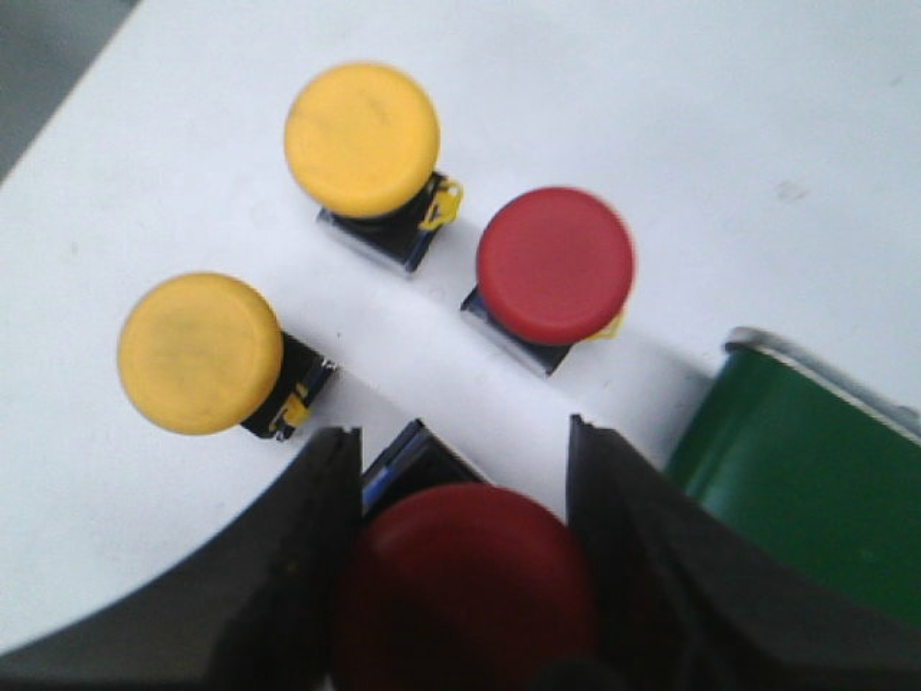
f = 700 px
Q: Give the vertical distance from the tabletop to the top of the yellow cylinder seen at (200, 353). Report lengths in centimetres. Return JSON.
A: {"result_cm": 7.6}
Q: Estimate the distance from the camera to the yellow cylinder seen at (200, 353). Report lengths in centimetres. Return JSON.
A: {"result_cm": 16.7}
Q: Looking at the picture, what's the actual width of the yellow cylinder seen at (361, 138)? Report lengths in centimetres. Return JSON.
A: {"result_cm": 3.8}
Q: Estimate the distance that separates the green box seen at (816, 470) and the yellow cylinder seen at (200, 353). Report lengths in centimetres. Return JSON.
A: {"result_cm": 14.8}
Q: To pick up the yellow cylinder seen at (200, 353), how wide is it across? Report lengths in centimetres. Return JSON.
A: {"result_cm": 3.7}
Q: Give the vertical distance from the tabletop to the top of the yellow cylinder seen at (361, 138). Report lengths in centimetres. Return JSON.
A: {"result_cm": 7.6}
